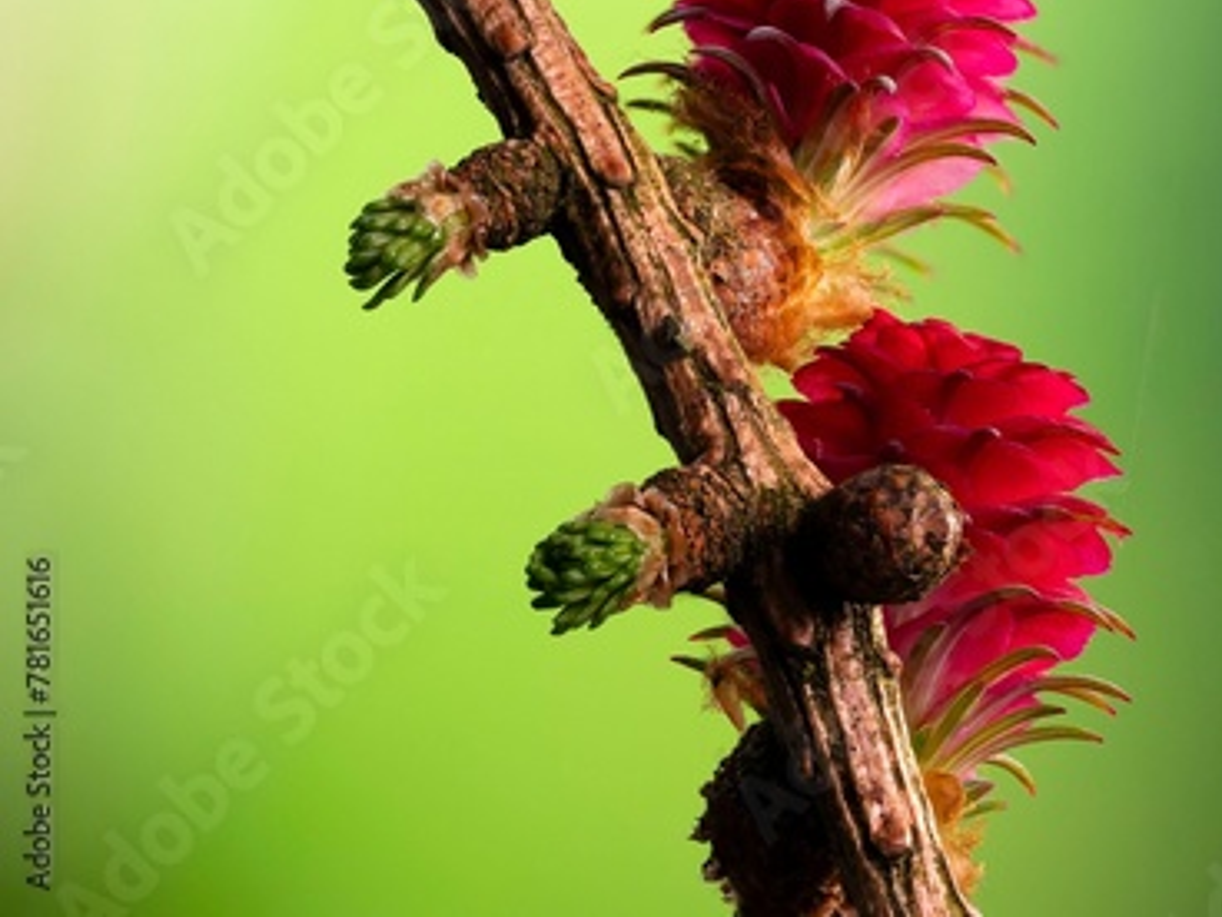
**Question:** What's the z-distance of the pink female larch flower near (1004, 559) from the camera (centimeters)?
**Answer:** approx. 9.9 cm

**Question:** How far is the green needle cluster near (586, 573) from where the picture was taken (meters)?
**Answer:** approx. 0.086 m

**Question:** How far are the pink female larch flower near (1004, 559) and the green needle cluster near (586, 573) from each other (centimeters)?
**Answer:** approx. 1.7 cm

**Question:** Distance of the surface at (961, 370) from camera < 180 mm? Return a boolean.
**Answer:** true

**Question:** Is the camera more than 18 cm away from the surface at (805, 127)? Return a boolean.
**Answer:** false

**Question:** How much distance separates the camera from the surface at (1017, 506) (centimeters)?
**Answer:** approx. 9.8 cm

